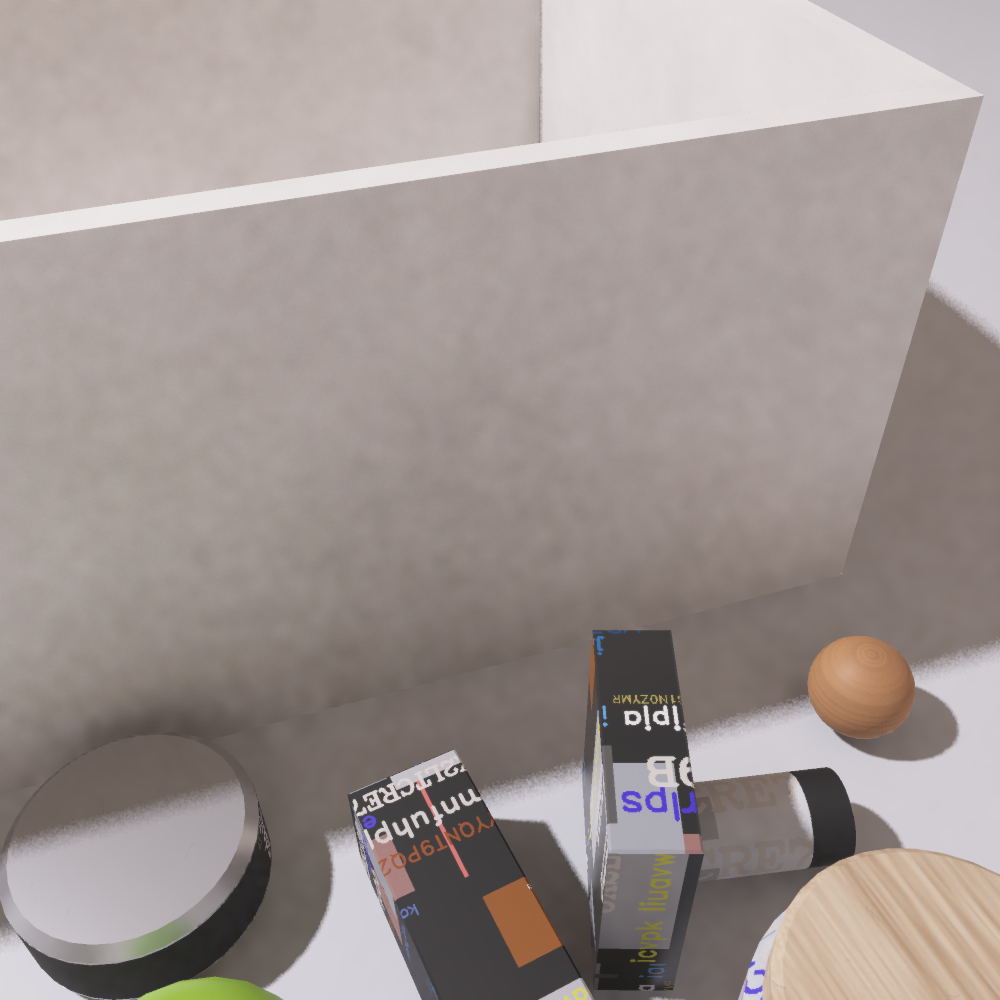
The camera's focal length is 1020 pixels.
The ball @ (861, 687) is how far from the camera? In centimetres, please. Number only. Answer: 38.2
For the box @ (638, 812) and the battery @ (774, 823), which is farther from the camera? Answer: battery
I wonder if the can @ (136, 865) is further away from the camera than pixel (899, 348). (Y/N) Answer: N.
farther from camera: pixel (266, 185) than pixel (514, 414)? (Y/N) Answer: N.
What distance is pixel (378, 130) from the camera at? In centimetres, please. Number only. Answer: 67.0
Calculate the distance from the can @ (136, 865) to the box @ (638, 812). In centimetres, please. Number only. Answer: 16.7
